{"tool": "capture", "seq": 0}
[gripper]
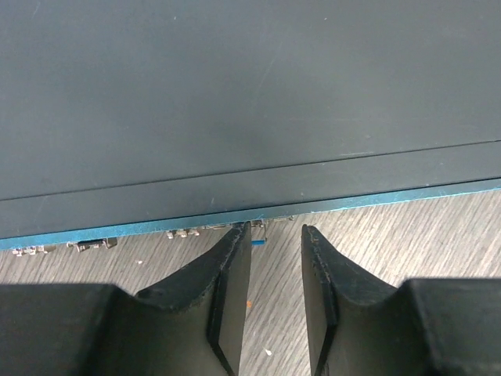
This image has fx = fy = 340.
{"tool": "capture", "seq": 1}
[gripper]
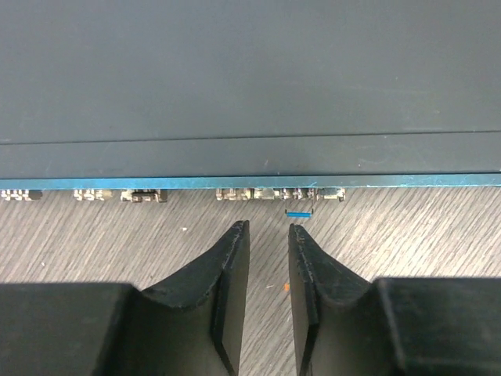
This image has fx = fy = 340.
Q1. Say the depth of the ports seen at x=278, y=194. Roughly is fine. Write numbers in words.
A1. Fifteen centimetres.

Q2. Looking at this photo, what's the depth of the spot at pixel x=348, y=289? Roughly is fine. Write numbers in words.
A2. Seven centimetres.

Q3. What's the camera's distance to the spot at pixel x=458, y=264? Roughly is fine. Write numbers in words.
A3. Sixteen centimetres.

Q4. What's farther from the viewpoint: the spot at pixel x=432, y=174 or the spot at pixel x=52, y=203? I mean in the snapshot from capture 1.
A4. The spot at pixel x=52, y=203.

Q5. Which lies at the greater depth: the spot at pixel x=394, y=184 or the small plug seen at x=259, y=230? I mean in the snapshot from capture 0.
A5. The small plug seen at x=259, y=230.

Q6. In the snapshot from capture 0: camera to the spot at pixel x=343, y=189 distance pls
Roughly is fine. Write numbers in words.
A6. Fourteen centimetres.

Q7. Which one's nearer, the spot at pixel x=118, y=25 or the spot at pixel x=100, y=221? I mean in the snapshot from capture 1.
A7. The spot at pixel x=118, y=25.

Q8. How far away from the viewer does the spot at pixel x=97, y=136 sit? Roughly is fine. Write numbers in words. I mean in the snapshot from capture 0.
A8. Fourteen centimetres.

